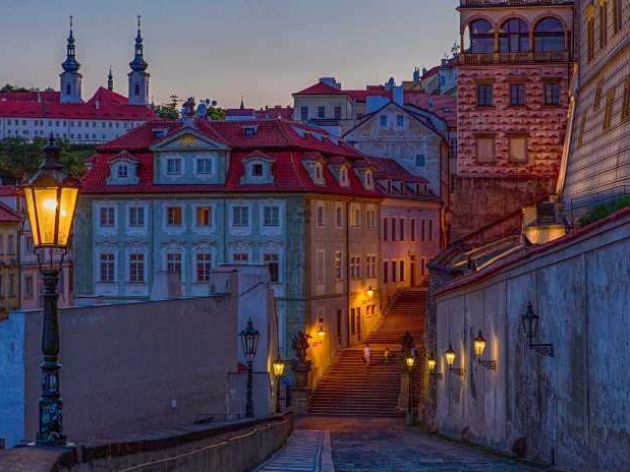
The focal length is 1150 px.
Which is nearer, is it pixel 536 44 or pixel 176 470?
pixel 176 470

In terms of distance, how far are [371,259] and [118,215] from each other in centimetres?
1556

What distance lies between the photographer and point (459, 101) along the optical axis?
202 ft

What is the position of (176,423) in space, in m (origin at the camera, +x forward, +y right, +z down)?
(29.84, -3.59, 4.87)

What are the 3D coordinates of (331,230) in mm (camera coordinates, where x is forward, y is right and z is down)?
(62062, 880, -302)

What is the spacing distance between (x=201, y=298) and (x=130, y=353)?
6.06m

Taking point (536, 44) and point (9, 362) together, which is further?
point (536, 44)

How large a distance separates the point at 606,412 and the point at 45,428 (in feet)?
35.0

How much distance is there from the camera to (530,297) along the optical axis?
23730 millimetres

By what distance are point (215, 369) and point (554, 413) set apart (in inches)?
576

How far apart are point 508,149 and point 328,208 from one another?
10.1 m

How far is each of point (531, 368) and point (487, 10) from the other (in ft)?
130

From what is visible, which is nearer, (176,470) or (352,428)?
(176,470)

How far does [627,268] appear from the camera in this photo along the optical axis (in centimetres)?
1613

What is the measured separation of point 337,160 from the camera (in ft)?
207

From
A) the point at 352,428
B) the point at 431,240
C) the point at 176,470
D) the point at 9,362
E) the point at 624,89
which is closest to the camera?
the point at 176,470

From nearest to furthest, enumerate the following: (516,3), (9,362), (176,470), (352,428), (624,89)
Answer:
(176,470)
(9,362)
(624,89)
(352,428)
(516,3)

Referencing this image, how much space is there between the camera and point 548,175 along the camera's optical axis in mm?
60691

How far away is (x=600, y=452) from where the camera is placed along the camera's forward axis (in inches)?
692

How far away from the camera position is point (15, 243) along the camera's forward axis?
71.1 meters

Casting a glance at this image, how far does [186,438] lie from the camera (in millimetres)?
13077

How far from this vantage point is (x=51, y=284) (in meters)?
9.78

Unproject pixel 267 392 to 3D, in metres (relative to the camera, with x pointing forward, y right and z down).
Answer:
(40.91, -1.70, 5.56)
